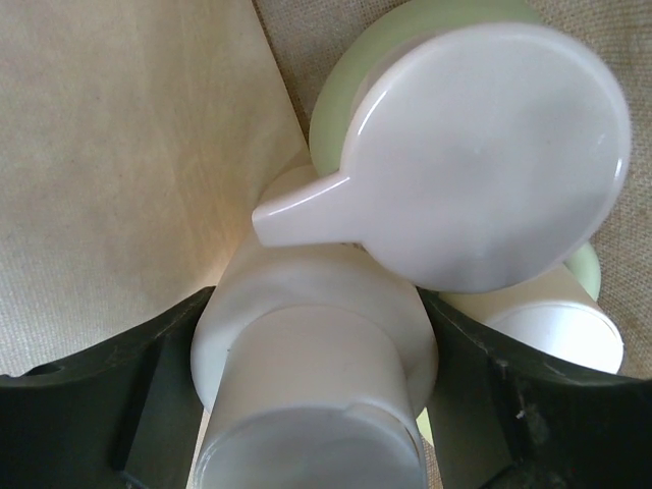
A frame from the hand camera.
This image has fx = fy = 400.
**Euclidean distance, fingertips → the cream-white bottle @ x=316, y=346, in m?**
0.061

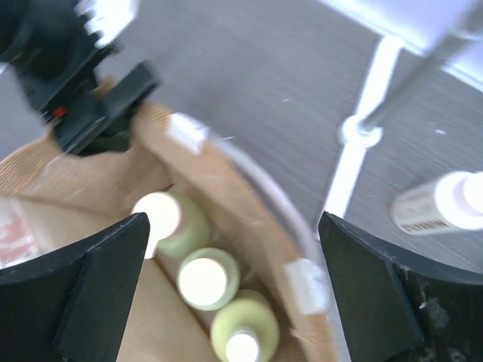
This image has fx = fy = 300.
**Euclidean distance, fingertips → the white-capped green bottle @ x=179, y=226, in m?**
0.165

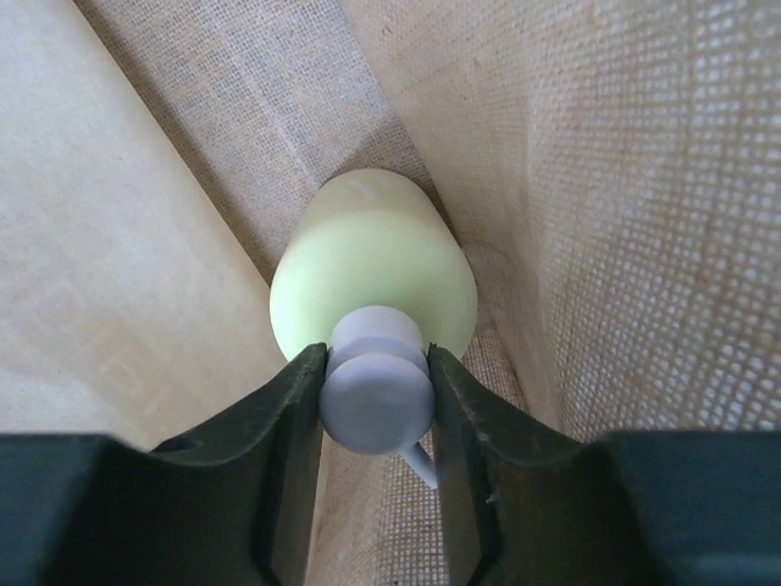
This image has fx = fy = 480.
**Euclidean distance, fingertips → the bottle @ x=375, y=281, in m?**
0.024

